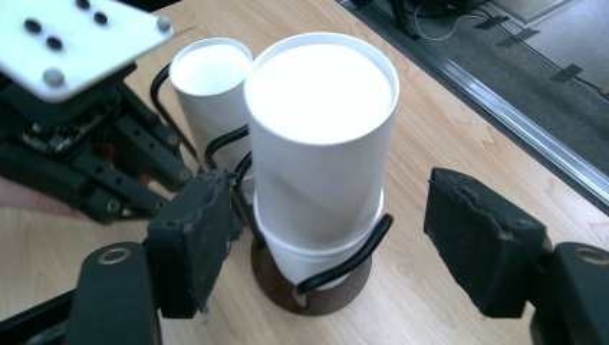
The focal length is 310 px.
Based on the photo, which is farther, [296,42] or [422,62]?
[422,62]

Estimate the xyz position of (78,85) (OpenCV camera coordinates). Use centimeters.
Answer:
(-7.7, -3.0, 10.6)

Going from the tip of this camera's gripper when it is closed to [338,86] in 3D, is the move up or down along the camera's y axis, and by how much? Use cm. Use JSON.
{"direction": "up", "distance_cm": 4.3}

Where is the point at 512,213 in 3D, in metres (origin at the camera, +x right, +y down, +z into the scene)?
(0.047, 0.009, 0.070)

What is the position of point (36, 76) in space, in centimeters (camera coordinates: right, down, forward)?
(-8.4, -3.0, 9.7)

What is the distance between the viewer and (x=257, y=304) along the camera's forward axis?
268mm

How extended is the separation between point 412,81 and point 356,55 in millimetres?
280

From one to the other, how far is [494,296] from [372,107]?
0.265 feet

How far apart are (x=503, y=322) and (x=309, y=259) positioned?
0.192m

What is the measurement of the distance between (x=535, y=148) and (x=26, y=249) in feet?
4.407

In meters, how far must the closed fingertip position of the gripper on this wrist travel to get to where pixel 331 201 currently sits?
0.031

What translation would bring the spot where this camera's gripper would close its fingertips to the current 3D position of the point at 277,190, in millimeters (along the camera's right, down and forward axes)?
(-21, 2, 33)

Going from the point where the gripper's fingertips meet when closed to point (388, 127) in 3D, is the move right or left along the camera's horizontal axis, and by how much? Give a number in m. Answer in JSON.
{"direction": "right", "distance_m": 0.026}

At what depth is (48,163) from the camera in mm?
142

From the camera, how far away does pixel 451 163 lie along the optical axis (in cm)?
33.0

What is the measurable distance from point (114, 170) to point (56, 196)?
1.07 inches

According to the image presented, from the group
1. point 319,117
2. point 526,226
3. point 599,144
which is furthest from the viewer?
point 599,144

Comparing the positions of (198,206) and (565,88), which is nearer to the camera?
(198,206)

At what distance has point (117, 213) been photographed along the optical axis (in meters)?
0.167

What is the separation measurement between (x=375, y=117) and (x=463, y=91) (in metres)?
1.272

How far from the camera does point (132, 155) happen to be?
7.11 inches

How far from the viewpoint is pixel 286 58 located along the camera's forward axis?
142mm

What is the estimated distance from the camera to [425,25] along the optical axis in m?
1.417

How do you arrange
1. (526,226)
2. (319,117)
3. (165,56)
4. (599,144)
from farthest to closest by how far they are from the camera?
(599,144) → (165,56) → (319,117) → (526,226)

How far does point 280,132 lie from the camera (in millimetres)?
120

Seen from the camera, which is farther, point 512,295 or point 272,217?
point 272,217

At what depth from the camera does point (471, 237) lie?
0.076 metres
